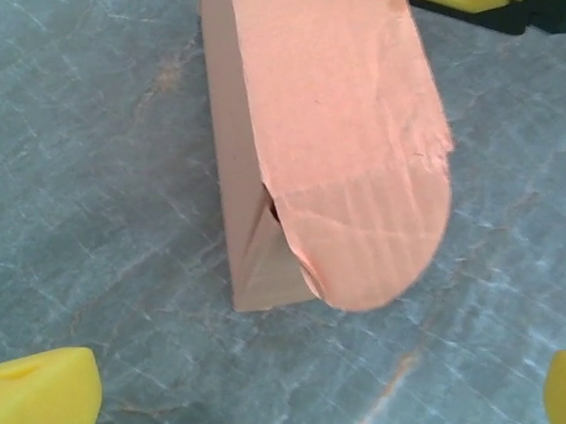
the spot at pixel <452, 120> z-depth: 25.3 centimeters
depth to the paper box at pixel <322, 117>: 10.4 centimeters
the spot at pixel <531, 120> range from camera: 26.2 centimeters
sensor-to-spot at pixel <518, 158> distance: 25.0 centimeters
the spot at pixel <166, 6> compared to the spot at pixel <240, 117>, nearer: the spot at pixel <240, 117>
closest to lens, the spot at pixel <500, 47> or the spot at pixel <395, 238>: the spot at pixel <395, 238>
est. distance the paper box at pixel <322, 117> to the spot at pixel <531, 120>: 20.8 centimeters
